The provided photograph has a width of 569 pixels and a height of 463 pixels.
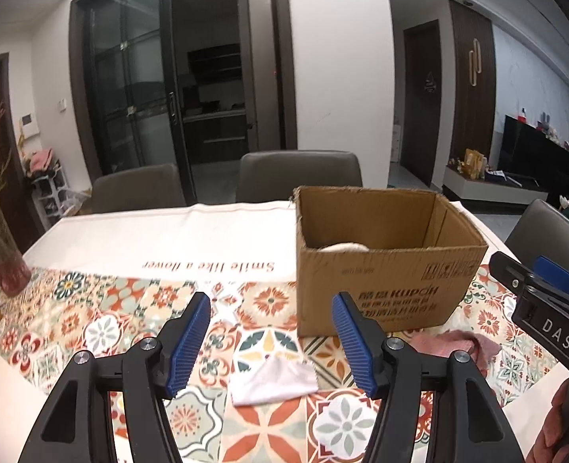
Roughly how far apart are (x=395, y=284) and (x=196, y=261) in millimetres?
363

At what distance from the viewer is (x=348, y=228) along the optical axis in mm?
376

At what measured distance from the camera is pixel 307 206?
0.357 m

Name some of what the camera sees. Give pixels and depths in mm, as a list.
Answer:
- white cloth (274, 382): 246 mm

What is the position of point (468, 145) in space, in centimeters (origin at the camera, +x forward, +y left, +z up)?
(199.8, -203.4, 94.5)

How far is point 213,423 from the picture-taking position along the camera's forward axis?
204 millimetres

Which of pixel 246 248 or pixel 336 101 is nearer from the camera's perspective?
pixel 246 248

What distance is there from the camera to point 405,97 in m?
2.886

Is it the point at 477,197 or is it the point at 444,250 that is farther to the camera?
the point at 477,197

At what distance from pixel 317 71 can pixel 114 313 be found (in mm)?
1397

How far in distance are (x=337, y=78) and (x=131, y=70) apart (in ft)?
4.399

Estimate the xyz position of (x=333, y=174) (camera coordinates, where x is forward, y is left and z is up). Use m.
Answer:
(0.703, -0.146, 0.167)

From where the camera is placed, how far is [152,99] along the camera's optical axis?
1273 millimetres

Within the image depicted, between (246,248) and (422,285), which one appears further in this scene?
(246,248)

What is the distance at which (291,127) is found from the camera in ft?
4.347

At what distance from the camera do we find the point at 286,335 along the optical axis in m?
0.315

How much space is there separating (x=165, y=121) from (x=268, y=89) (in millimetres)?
705

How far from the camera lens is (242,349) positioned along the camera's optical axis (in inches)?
11.60
